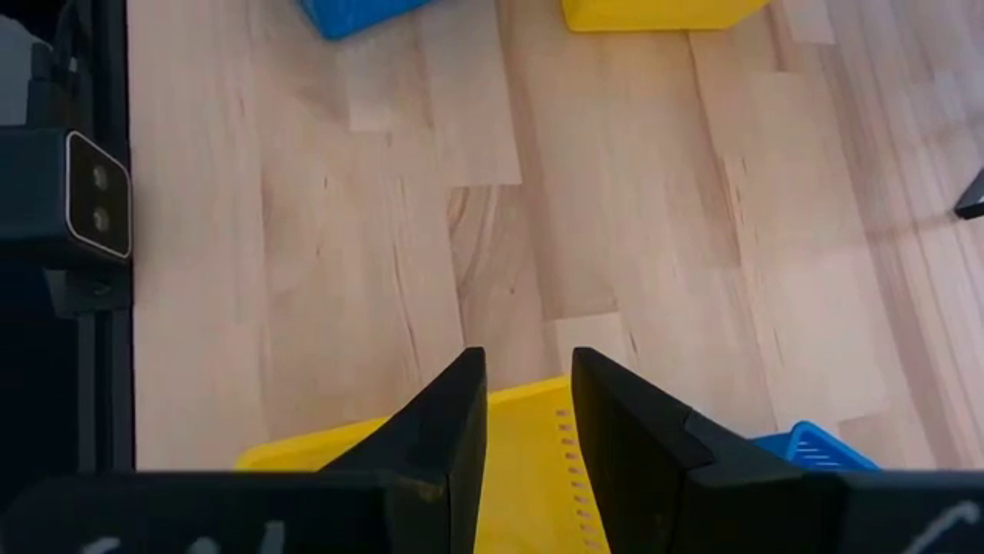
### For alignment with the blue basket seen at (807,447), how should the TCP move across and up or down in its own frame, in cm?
right: 14.3 centimeters, then down: 10.3 centimeters

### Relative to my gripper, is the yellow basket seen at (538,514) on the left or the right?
right

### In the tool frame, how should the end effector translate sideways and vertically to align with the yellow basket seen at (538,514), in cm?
right: 1.4 centimeters, then down: 13.9 centimeters

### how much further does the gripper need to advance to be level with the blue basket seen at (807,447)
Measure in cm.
9.9 centimeters

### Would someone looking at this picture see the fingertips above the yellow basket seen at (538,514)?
yes

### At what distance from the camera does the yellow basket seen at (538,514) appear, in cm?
24.6 centimeters

